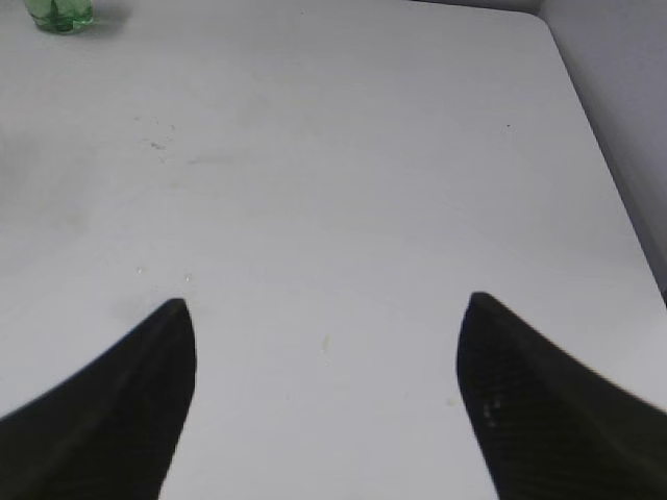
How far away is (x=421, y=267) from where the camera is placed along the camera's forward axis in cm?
38.4

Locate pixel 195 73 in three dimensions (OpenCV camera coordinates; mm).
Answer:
(-136, -153, 499)

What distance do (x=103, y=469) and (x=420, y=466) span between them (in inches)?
10.29

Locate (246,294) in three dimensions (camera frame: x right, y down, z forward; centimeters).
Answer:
(-6.2, 4.4, 35.7)

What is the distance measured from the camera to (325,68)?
1.713 feet

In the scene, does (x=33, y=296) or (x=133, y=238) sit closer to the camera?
(x=33, y=296)

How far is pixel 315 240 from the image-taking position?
391 mm

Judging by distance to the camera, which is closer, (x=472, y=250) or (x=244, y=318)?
(x=244, y=318)

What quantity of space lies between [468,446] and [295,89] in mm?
349

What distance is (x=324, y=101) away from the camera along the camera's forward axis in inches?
19.34

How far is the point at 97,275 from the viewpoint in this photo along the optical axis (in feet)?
1.166

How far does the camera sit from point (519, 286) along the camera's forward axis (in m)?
0.382

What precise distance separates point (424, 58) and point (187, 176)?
0.288 meters

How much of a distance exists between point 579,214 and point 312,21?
34.8 centimetres

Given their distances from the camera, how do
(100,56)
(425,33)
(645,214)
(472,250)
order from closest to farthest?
(472,250), (645,214), (100,56), (425,33)

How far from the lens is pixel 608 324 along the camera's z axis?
36.8 centimetres

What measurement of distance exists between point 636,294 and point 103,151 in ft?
1.424

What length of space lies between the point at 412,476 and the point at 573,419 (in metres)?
0.251

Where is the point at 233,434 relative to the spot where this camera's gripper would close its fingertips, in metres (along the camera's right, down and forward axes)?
(-0.058, 0.094, 0.180)

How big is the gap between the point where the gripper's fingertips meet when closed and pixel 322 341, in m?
0.226

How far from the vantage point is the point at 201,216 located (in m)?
0.394

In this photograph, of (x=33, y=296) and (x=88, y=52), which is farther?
(x=88, y=52)

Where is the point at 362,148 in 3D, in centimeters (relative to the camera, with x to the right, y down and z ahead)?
(2.4, -7.4, 45.6)

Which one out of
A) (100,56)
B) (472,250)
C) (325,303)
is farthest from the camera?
(100,56)

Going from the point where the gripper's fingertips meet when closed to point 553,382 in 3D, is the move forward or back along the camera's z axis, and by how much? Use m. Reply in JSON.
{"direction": "back", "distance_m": 0.038}

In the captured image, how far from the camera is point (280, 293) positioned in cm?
36.0

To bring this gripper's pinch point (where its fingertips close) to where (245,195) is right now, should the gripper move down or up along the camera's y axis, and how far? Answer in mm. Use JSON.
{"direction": "up", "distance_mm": 54}
